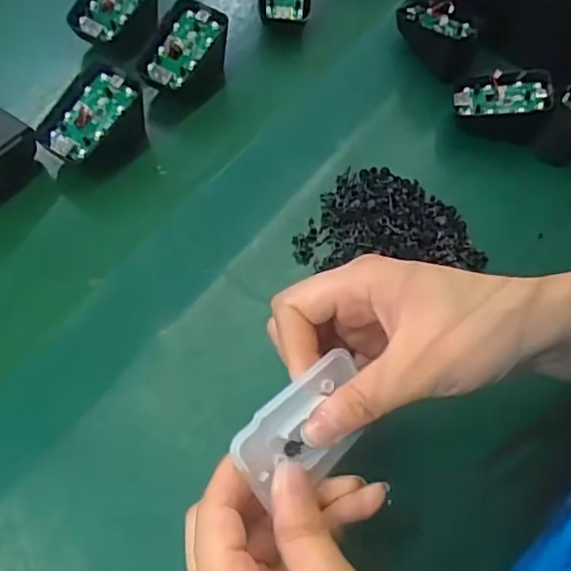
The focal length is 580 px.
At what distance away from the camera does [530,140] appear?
449 millimetres

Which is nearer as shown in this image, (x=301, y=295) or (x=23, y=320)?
(x=301, y=295)

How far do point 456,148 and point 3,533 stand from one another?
39.4 cm

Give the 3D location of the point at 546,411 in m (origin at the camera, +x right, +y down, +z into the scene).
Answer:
(0.151, 0.072, 0.321)

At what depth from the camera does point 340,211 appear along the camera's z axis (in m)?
0.400

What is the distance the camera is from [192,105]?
463 mm

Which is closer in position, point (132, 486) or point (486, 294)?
point (486, 294)

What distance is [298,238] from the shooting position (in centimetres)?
38.7

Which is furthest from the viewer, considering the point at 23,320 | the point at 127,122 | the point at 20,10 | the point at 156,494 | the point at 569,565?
the point at 20,10

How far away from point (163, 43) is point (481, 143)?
9.64 inches

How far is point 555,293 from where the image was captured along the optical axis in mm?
238

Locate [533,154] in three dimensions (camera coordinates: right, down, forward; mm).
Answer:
(192, -99, 459)

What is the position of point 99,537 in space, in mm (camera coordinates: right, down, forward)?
(-91, 123, 276)

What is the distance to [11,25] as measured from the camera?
2.118ft

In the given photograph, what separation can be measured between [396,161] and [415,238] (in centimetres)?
8.8

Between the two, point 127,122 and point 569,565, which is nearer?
point 569,565

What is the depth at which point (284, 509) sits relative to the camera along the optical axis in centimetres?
20.7

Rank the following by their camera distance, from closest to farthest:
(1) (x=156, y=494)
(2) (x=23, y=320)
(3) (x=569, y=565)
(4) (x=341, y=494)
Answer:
(3) (x=569, y=565) → (4) (x=341, y=494) → (1) (x=156, y=494) → (2) (x=23, y=320)

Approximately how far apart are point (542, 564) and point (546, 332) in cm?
9.3

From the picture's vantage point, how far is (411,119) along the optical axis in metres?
0.474

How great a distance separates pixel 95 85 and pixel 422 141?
0.232 metres

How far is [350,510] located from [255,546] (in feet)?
0.137

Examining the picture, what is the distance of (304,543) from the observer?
196 millimetres
